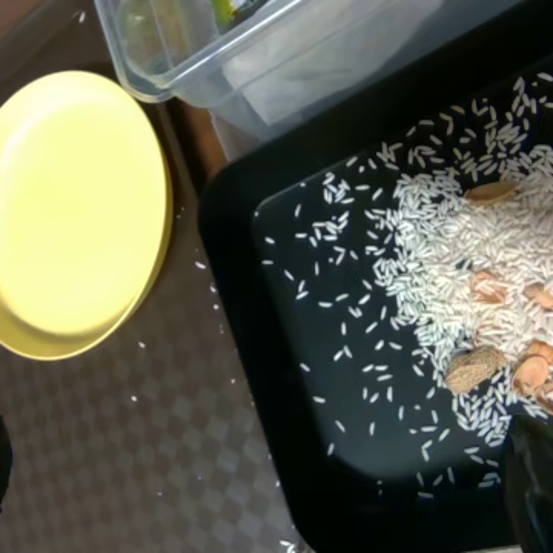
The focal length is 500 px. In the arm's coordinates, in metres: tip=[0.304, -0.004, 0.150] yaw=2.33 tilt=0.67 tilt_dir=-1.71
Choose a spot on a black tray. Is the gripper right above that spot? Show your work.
Black tray: pixel (361, 512)
Where the gripper would land: (399, 373)
Gap right in the picture ≈ -0.019 m
Gap up in the picture ≈ -0.068 m
Picture right, in the arm's axes = (cos(yaw), sin(yaw)) = (cos(2.33), sin(2.33)) = (-0.688, 0.725)
Picture up, in the arm's axes = (-sin(yaw), cos(yaw)) = (-0.725, -0.688)
Move = gap right × picture right + gap up × picture up = -0.019 × (-0.688, 0.725) + (-0.068) × (-0.725, -0.688) = (0.062, 0.033) m
Goal = tip + move = (0.304, -0.004) + (0.062, 0.033) = (0.366, 0.029) m
Distance to move = √(0.062² + 0.033²) = 0.070 m
Lined up (within 0.02 m)? 0.070 ≥ 0.02, so no
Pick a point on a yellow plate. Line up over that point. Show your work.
Yellow plate: pixel (63, 208)
Where the gripper would land: (399, 373)
Gap right in the picture ≈ -0.214 m
Gap up in the picture ≈ 0.097 m
Picture right, in the arm's axes = (cos(yaw), sin(yaw)) = (cos(2.33), sin(2.33)) = (-0.688, 0.725)
Picture up, in the arm's axes = (-sin(yaw), cos(yaw)) = (-0.725, -0.688)
Move = gap right × picture right + gap up × picture up = -0.214 × (-0.688, 0.725) + 0.097 × (-0.725, -0.688) = (0.077, -0.222) m
Goal = tip + move = (0.304, -0.004) + (0.077, -0.222) = (0.381, -0.226) m
Distance to move = √(0.077² + (-0.222)²) = 0.235 m
Lined up to begin with (within 0.02 m)? 0.235 ≥ 0.02, so no
